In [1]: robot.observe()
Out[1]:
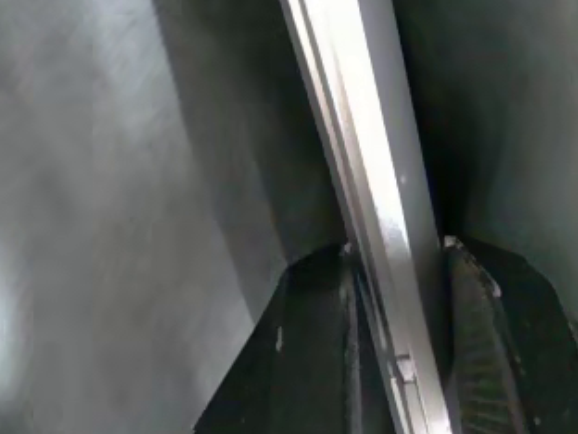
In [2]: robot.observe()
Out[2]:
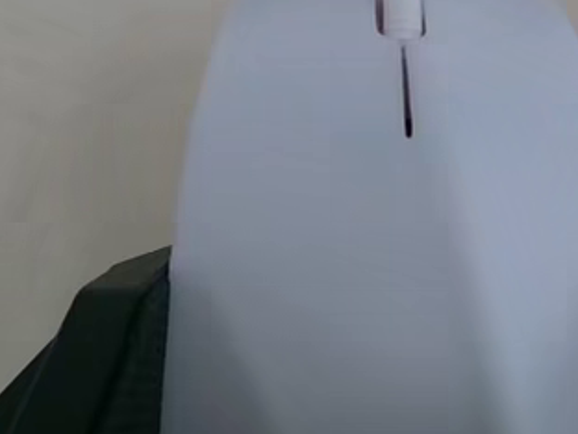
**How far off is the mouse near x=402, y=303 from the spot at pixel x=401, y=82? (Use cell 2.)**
A string stretched from the spot at pixel x=401, y=82 to the mouse near x=402, y=303 would measure 1.2 in.

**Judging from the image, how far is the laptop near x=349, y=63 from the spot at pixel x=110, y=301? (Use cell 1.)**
The real-world distance between the laptop near x=349, y=63 and the spot at pixel x=110, y=301 is approximately 1.5 in.

